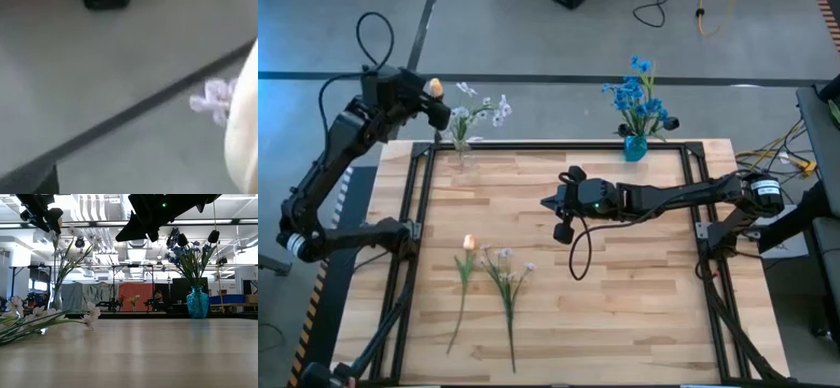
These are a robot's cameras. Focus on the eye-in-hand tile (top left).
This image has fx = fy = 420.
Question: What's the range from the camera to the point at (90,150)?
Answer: approximately 5.6 ft

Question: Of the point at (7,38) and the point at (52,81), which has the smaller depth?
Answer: the point at (52,81)

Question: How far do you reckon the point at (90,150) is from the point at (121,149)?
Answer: approximately 0.4 ft

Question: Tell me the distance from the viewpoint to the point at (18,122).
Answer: approximately 6.4 ft

